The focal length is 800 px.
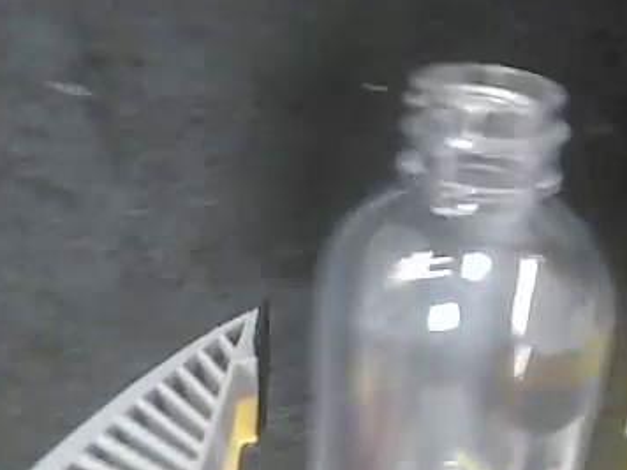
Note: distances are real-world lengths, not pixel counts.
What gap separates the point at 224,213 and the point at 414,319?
0.118 feet

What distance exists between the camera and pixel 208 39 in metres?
0.114

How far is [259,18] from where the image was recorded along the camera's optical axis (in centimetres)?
11.3

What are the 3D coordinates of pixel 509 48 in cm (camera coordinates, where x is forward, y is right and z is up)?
(11.3, 2.8, 2.7)

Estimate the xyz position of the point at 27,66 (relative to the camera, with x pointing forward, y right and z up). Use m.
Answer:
(0.119, -0.042, 0.025)

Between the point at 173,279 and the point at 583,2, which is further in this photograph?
the point at 173,279

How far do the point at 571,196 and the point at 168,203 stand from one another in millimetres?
63

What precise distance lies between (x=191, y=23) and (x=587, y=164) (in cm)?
6.2

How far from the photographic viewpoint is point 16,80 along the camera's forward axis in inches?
4.72

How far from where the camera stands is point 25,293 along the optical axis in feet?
0.447

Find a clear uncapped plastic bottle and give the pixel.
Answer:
(458, 395)

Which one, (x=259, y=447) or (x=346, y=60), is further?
(x=259, y=447)

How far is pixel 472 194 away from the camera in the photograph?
0.110m

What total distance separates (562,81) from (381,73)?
2.6cm

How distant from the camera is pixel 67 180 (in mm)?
126

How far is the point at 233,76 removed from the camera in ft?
0.383

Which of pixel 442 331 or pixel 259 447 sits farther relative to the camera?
pixel 259 447

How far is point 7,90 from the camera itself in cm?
12.1
